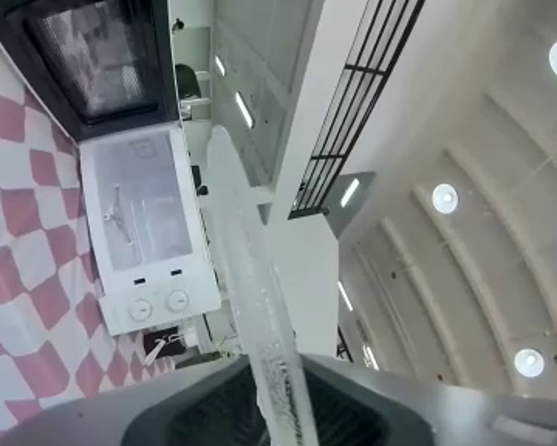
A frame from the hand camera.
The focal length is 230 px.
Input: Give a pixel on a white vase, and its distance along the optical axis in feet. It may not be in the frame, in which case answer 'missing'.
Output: missing
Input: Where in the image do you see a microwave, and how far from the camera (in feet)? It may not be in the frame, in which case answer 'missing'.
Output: x=138, y=226, 1.5 feet
